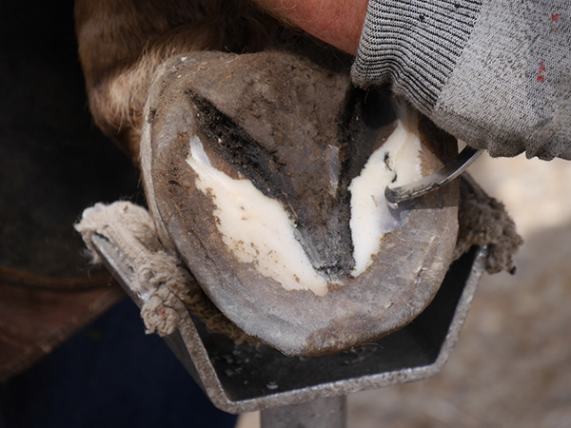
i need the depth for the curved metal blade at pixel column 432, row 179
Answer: ~13.9 inches
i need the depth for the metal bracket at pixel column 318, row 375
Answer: ~15.3 inches
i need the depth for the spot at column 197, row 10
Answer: ~15.6 inches
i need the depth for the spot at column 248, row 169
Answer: ~13.9 inches
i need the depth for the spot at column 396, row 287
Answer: ~13.5 inches
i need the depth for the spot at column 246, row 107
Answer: ~13.7 inches
